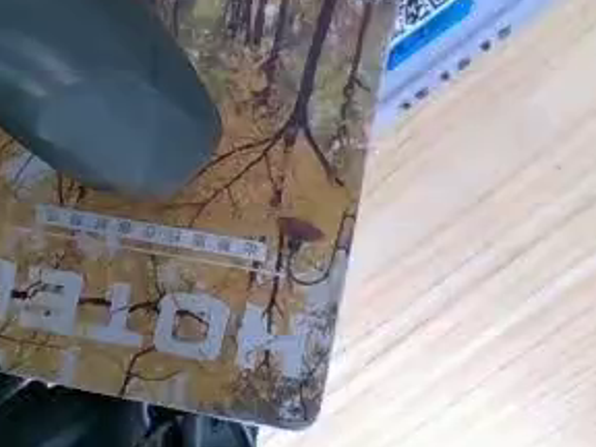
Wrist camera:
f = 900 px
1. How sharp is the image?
Somewhat blurry and low-resolution
2. distance from the spot at pixel (263, 83) to pixel (456, 154) (m)? Answer in a sentence.
The Euclidean distance from the spot at pixel (263, 83) to pixel (456, 154) measures 0.094m.
3. How far is pixel (245, 104) from where the picture was taken (m)? Answer in a sentence.
Pixel (245, 104) has a depth from the camera of 0.121m.
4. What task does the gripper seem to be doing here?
It seems to be handling or reaching for a flat printed item on a wooden surface.
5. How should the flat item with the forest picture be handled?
Hold it gently by its edges so it doesn't bend or get scratched.
6. what is distance of the spot at pixel (263, 83) to the camera
[m] Answer in a sentence.
The estimated depth of the spot at pixel (263, 83) from the camera is 0.121m.
